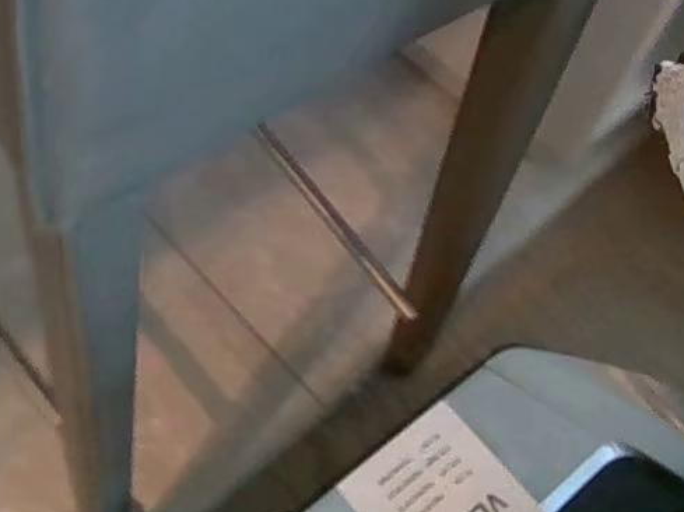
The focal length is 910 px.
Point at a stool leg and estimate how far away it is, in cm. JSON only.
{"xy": [504, 97], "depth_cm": 57.6}
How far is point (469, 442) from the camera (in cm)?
60.1
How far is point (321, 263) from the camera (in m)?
0.989
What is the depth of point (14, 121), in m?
0.294
